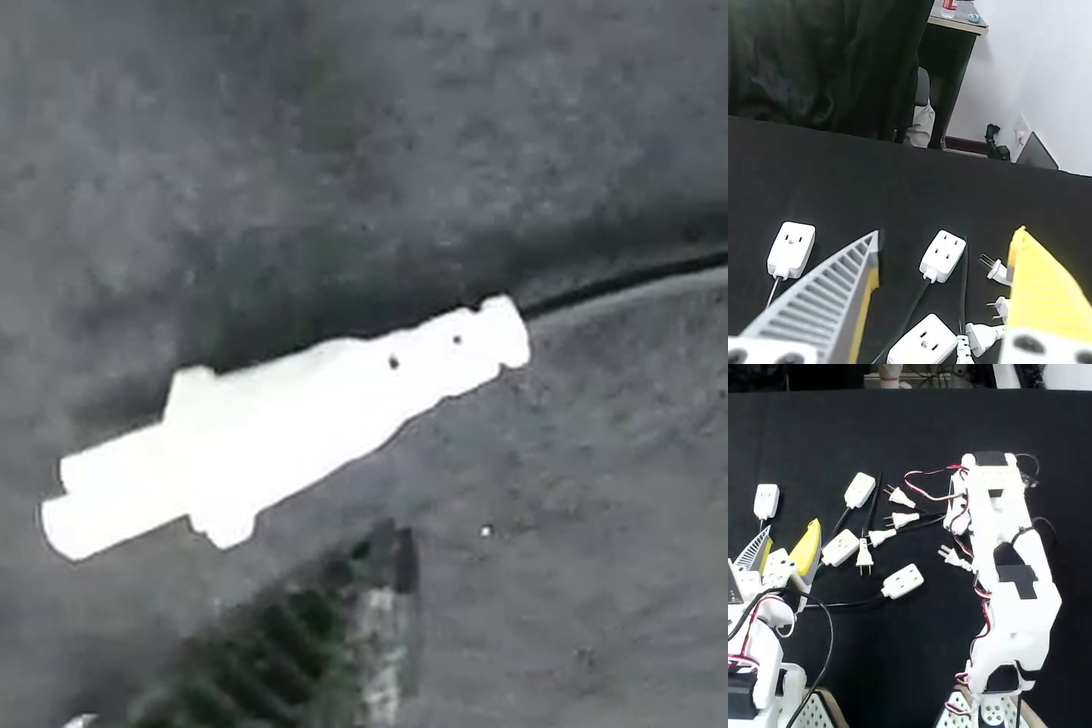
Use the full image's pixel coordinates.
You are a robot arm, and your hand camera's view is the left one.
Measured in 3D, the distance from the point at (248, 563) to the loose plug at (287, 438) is 0.032 m.
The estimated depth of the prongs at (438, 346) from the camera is 0.139 m.
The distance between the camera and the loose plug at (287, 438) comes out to 0.139 m.
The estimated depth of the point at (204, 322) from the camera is 0.141 m.
